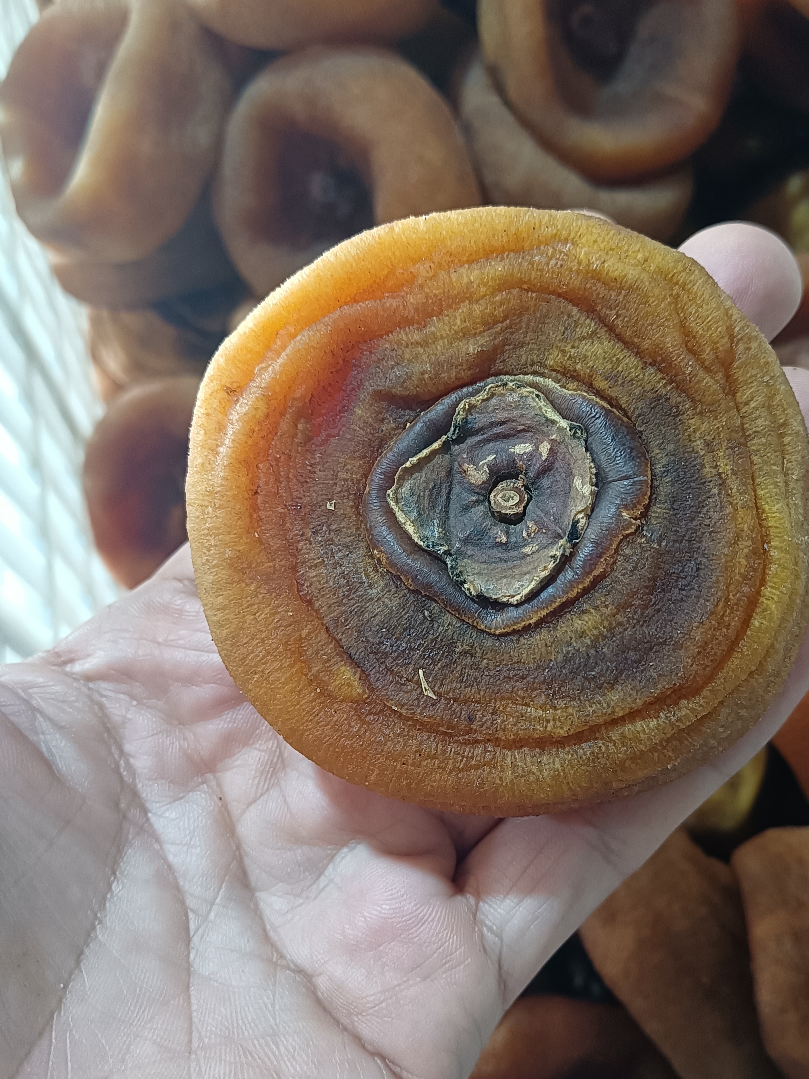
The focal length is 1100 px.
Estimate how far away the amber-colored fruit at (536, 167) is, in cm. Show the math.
Opposite edges: (457, 108), (679, 227)
Actual size ≈ 7.4 cm
Apparent size = √((679 - 457)² + (227 - 108)²) = 252 px
Distance = focal length · actual size / apparent size = 1100 · 7.4 / 252 = 32.3 cm
